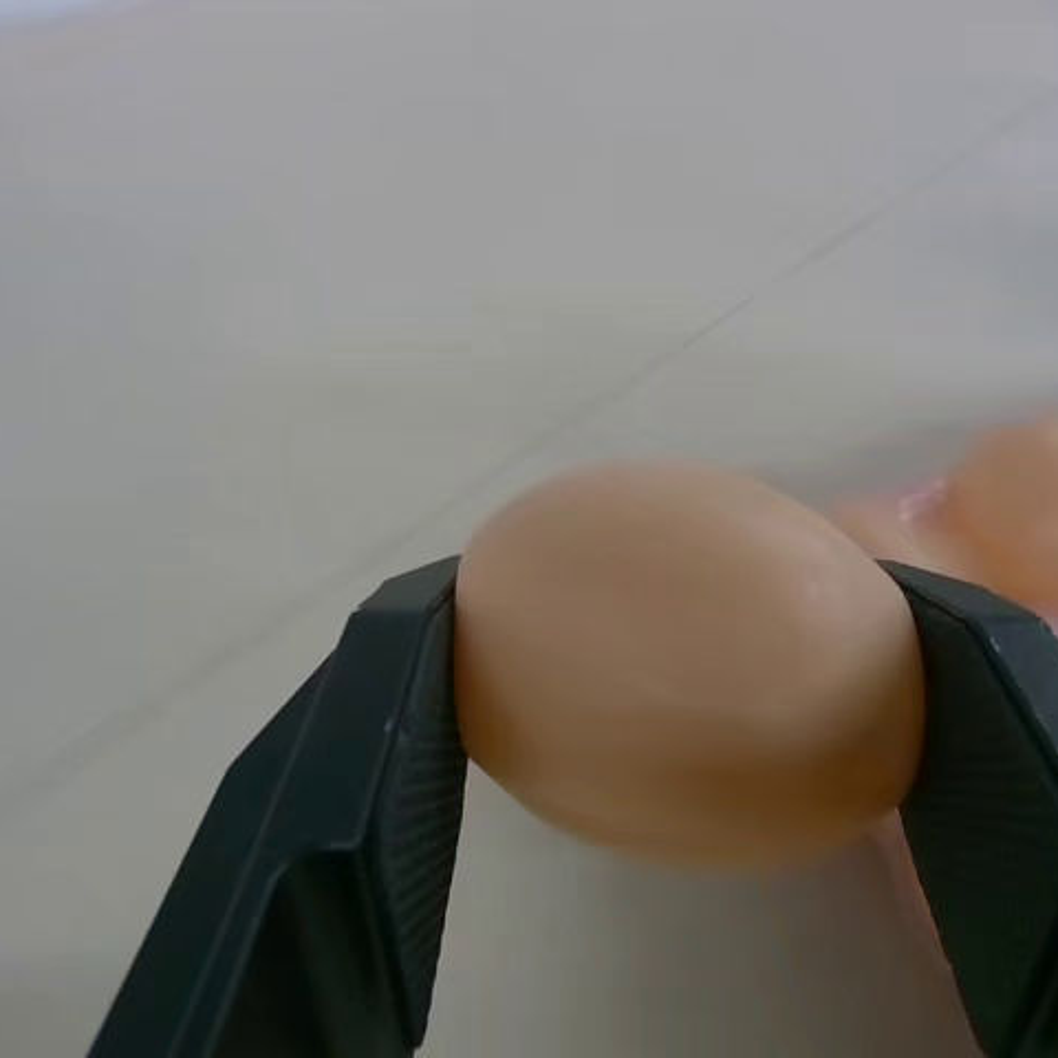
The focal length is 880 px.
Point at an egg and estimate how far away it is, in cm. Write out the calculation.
Location: (688, 662)
Edges: (455, 665), (918, 665)
Apparent span = 918 - 455 = 463 px
Physical span ~ 4.3 cm
Distance = focal length * physical span / apparent span = 880 * 4.3 / 463 = 8.2 cm
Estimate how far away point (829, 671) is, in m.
0.076
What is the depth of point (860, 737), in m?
0.076
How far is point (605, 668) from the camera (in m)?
0.075
